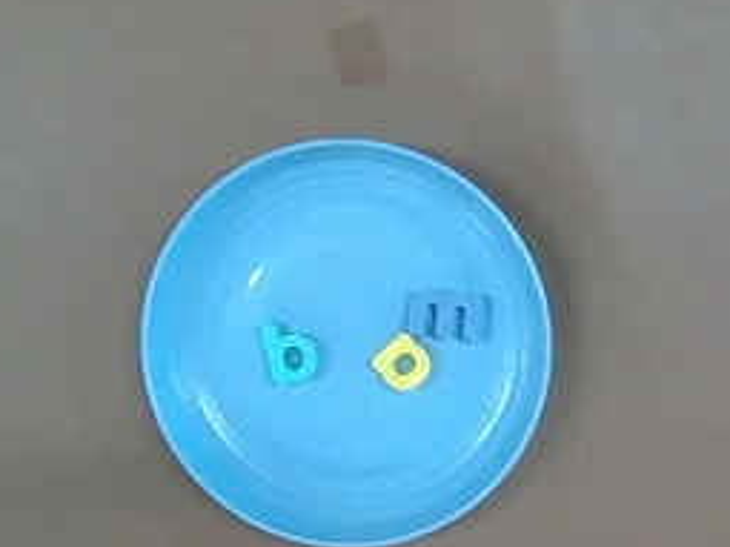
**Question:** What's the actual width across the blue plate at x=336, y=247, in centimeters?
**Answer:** About 19.7 cm, judging by the image.

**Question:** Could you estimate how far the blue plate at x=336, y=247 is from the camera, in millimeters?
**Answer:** 549 mm, roughly.

